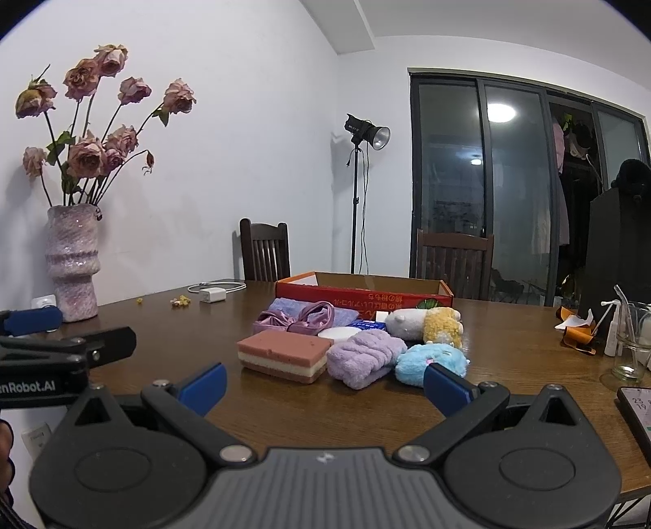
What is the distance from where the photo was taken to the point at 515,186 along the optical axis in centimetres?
188.2

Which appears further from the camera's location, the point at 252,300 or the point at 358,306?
the point at 252,300

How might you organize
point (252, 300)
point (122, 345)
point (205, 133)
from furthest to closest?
point (205, 133)
point (252, 300)
point (122, 345)

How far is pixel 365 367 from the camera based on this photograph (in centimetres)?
30.1

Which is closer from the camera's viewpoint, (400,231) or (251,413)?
(251,413)

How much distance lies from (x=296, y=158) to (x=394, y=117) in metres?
0.994

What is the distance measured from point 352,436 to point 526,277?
233.3 centimetres

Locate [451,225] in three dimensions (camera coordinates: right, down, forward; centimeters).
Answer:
(95.0, -52.5, 212.4)

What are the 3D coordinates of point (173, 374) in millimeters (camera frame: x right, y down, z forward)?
(-182, 95, 318)

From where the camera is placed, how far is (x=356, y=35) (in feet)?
5.652

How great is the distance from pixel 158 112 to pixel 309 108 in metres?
1.435

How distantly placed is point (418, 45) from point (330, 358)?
2701 millimetres

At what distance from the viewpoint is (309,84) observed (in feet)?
5.285

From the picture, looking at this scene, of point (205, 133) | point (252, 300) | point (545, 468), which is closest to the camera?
point (545, 468)

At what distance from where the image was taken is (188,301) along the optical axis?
693 mm

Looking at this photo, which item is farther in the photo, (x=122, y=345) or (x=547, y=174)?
(x=547, y=174)

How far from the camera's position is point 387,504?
40mm

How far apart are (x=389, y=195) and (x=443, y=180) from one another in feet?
1.516

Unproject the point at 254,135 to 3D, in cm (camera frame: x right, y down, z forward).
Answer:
(-32.0, -70.4, 118.6)

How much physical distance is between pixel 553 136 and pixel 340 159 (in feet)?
5.873

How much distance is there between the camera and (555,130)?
1.786m

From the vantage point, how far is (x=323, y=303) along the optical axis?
16.97 inches

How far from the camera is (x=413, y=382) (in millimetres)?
304
